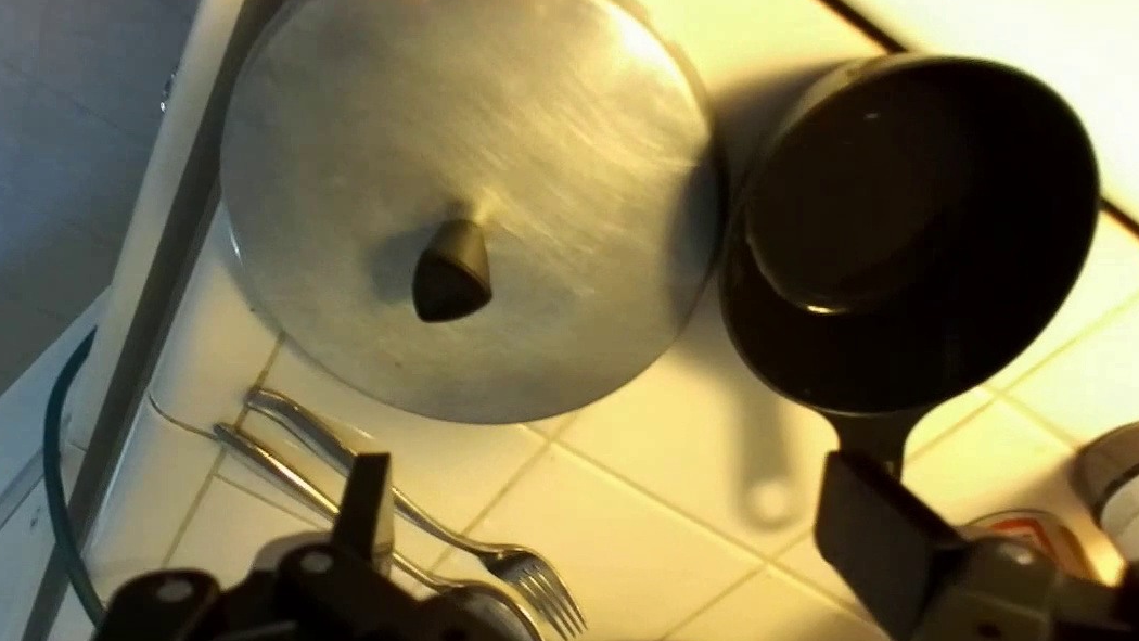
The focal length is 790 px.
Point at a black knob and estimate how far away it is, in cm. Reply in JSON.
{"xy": [452, 274], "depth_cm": 21.1}
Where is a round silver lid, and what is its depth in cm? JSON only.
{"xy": [563, 150], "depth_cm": 22.2}
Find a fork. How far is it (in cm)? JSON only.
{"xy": [529, 579], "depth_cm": 36.4}
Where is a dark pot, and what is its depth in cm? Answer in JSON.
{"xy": [923, 239], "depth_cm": 24.3}
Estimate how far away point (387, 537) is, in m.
0.143
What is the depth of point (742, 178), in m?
0.237
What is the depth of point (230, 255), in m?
0.292
